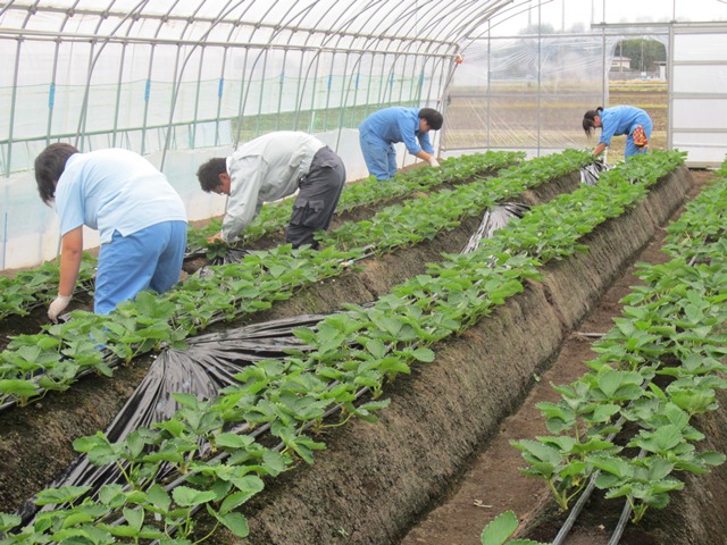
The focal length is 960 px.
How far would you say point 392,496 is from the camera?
3.82 m

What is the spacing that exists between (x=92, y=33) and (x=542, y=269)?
18.3 feet

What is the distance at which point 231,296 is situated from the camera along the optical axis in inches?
203

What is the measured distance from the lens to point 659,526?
3055 mm

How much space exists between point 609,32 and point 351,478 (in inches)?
628

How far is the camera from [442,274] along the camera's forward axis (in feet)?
18.1

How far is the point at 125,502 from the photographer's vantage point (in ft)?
9.33

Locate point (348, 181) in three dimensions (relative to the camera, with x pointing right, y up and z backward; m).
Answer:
(-0.26, 1.57, -16.47)

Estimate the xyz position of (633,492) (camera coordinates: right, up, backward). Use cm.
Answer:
(82, -67, -292)

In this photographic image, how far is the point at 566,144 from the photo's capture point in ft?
60.5

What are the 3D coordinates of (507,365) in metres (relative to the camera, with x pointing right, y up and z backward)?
(0.81, -0.52, -5.43)

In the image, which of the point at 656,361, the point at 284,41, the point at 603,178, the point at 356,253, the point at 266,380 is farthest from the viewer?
the point at 284,41

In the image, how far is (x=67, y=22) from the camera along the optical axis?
9523 millimetres

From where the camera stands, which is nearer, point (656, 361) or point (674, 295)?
point (656, 361)

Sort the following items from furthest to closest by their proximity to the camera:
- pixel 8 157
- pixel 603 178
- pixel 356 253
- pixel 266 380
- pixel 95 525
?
pixel 603 178 → pixel 8 157 → pixel 356 253 → pixel 266 380 → pixel 95 525

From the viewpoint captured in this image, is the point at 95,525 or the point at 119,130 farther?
the point at 119,130

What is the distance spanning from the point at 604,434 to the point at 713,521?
0.48m

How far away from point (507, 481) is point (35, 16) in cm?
686

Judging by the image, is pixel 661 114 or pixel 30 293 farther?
pixel 661 114

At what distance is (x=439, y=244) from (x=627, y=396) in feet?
15.2

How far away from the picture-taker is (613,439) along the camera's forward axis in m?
3.74

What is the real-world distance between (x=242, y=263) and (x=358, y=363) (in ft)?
6.93

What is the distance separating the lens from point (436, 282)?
17.5ft
